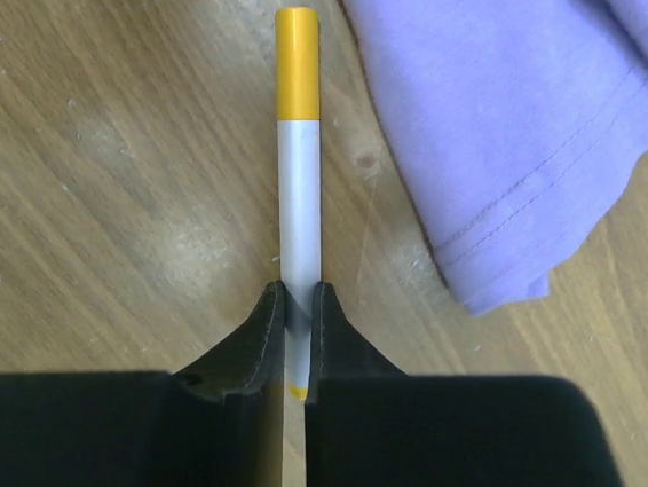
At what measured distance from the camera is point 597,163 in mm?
127

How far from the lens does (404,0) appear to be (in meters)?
0.116

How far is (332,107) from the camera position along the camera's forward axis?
0.137 m

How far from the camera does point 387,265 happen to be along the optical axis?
153mm

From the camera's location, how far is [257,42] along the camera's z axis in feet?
0.430

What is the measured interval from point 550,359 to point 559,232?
0.193 feet

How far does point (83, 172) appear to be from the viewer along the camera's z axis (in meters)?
0.139

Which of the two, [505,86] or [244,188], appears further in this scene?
[244,188]

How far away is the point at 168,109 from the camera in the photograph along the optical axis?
0.135 metres

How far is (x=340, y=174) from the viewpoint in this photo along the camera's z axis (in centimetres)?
14.3

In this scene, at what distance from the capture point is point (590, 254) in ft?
0.510

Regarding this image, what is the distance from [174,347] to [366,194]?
0.280 ft

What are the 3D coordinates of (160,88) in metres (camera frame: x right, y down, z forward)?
(-0.049, -0.047, 0.133)

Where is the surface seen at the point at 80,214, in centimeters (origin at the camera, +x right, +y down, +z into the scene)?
(-7.8, -0.9, 14.3)

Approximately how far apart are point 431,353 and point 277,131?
0.095 meters

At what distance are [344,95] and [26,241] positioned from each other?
0.369 ft

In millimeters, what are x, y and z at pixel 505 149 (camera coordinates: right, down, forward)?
(51, -27, 126)

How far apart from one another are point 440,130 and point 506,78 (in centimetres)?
2.2

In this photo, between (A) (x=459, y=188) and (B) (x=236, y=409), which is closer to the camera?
(B) (x=236, y=409)

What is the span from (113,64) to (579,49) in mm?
130

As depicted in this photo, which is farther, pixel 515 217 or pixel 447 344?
pixel 447 344

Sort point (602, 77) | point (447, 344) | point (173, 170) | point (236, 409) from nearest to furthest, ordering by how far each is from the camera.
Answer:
1. point (236, 409)
2. point (602, 77)
3. point (173, 170)
4. point (447, 344)

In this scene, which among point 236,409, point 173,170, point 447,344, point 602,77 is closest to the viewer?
point 236,409
